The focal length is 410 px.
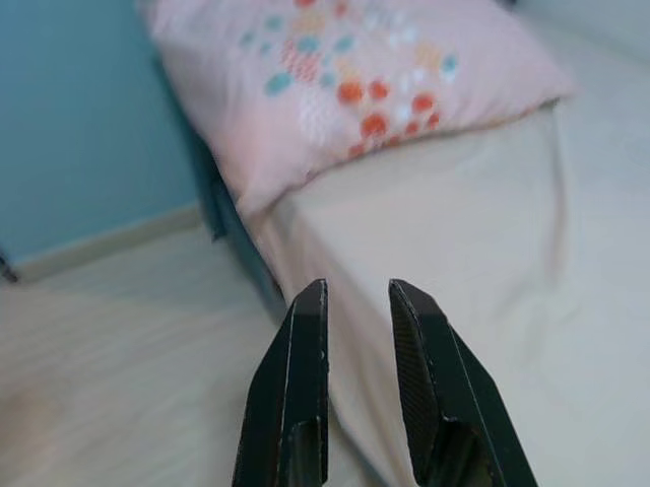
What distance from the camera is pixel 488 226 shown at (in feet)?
1.712

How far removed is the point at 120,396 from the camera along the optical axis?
840 mm

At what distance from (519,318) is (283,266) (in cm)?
32.6

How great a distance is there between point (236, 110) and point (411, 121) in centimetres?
24.4

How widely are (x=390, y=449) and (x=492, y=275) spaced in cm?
23.5

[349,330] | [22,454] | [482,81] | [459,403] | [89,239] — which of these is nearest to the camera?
[459,403]

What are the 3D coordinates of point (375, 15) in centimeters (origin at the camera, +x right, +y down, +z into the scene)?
(7.0, -32.0, 59.0)

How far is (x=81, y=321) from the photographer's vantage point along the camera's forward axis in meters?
0.919

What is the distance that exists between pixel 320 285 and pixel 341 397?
494 mm

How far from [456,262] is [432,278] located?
0.128ft

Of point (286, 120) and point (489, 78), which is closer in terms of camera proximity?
point (286, 120)

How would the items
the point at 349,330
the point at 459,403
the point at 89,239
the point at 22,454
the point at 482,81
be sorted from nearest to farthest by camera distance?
the point at 459,403
the point at 349,330
the point at 482,81
the point at 22,454
the point at 89,239

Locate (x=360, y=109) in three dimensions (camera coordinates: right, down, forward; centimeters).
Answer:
(4.5, -17.1, 54.7)

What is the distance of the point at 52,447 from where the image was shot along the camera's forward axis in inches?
31.49

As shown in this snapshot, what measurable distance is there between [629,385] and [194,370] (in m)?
0.759

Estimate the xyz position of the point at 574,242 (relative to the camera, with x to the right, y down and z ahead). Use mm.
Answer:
(305, 6, 504)

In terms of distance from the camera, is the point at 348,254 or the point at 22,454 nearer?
the point at 348,254

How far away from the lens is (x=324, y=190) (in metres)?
0.560

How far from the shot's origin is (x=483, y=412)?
6.8 cm

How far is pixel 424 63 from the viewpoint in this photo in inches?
23.08

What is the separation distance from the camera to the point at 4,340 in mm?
887

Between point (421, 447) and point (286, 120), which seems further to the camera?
point (286, 120)

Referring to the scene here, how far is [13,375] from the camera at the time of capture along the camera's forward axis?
85.1cm
